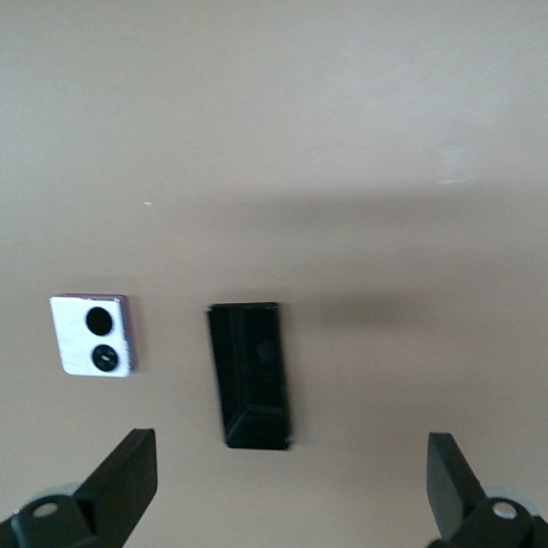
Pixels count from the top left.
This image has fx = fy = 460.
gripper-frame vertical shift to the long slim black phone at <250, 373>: down by 2.7 inches
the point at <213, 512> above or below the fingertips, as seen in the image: below
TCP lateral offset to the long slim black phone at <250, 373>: left by 2.4 inches
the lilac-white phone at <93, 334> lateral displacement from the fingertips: left by 8.8 inches
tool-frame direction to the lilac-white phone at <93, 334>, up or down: down
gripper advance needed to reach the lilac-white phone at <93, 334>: 11.8 inches
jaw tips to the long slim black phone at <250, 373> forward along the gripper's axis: 11.3 inches
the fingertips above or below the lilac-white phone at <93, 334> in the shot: below
